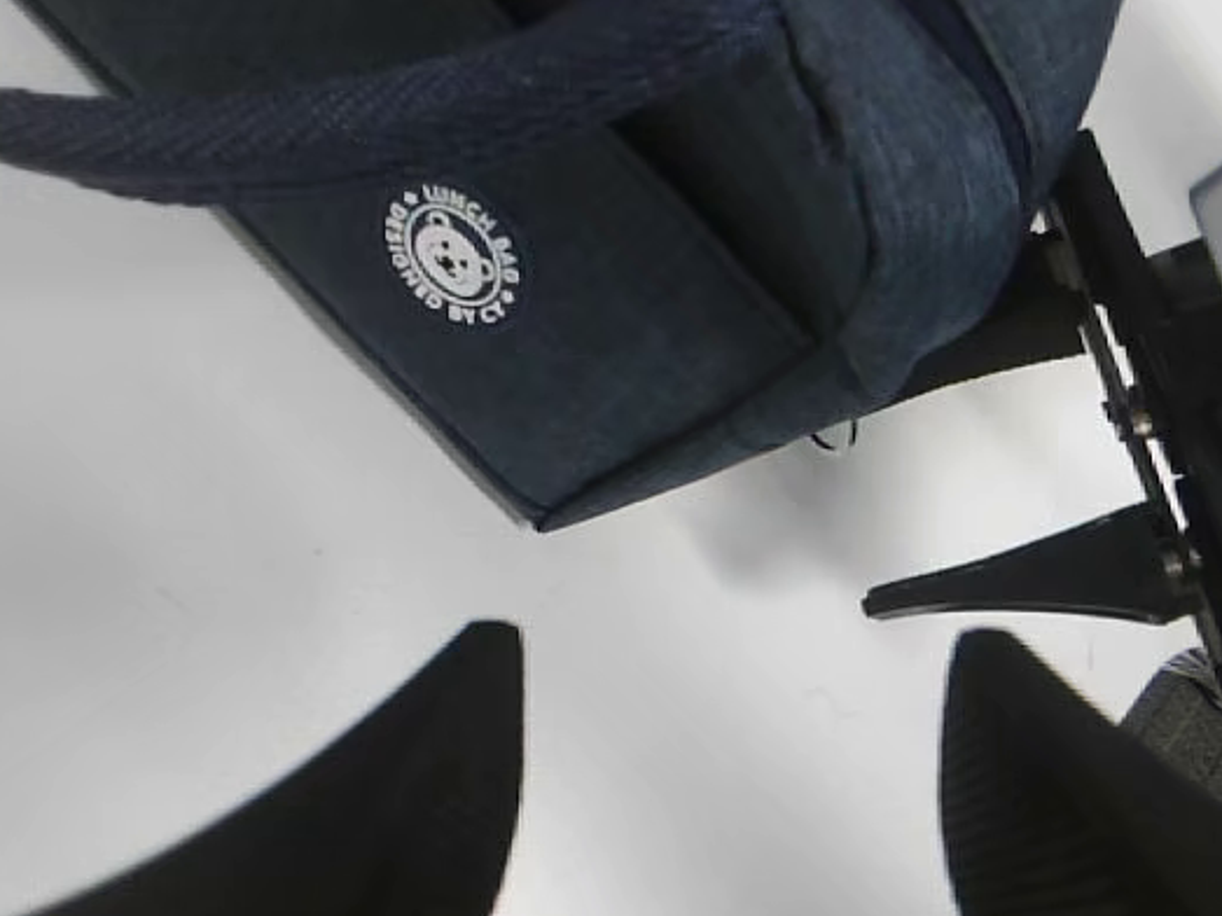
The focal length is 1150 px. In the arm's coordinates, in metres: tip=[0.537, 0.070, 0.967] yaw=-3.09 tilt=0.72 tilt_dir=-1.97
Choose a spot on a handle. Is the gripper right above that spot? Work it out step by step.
Handle: pixel (615, 54)
Where the gripper would land: (458, 735)
Error right in the image ~ -0.014 m, after correcting for the viewing angle (in raw pixels, the point is right of the landing spot)
Error up in the image ~ 0.086 m
Image right, in the arm's axes = (cos(yaw), sin(yaw)) = (cos(-3.09), sin(-3.09)) = (-0.999, -0.052)
Image up, in the arm's axes = (-sin(yaw), cos(yaw)) = (0.052, -0.999)
Move = error right * image right + error up * image up = -0.014 * (-0.999, -0.052) + 0.086 * (0.052, -0.999) = (0.018, -0.085) m
New position = tip + move = (0.537, 0.070) + (0.018, -0.085) = (0.555, -0.015) m
Length of the move = sqrt(0.018**2 + (-0.085)**2) = 0.087 m
Lined up (within 0.02 m)? 0.087 >= 0.02, so no
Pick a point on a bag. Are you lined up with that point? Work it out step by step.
Bag: pixel (646, 183)
Where the gripper would land: (458, 735)
Error right in the image ~ 0.006 m
Error up in the image ~ 0.096 m
Image right, in the arm's axes = (cos(yaw), sin(yaw)) = (cos(-3.09), sin(-3.09)) = (-0.999, -0.052)
Image up, in the arm's axes = (-sin(yaw), cos(yaw)) = (0.052, -0.999)
Move = error right * image right + error up * image up = 0.006 * (-0.999, -0.052) + 0.096 * (0.052, -0.999) = (-0.001, -0.096) m
New position = tip + move = (0.537, 0.070) + (-0.001, -0.096) = (0.536, -0.026) m
Length of the move = sqrt((-0.001)**2 + (-0.096)**2) = 0.096 m
Lined up (within 0.02 m)? 0.096 >= 0.02, so no
